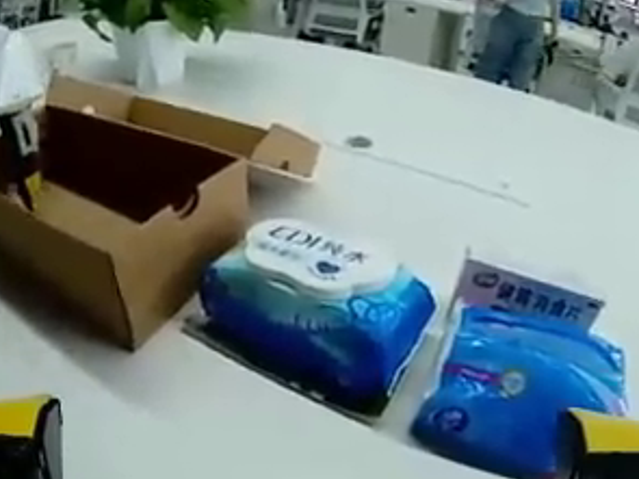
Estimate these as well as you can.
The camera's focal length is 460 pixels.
Q: how wide the wipes pack near (319, 311) is? Round it. Write numbers in words.
A: fourteen centimetres
Q: Please report the distance between the lens and the wipes pack near (319, 311). Round it. Write numbers in words.
A: twenty-seven centimetres
